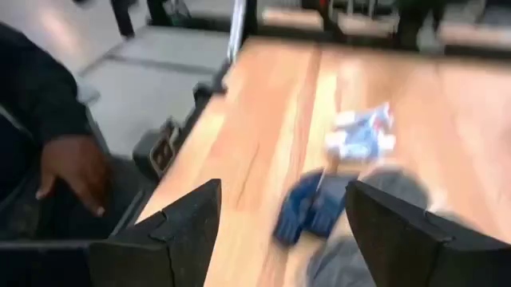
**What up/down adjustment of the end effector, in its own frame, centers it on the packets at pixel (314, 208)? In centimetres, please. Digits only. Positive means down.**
11.4

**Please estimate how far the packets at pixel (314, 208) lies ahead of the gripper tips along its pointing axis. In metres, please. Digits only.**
0.151

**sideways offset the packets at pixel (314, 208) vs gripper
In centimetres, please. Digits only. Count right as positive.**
5.5

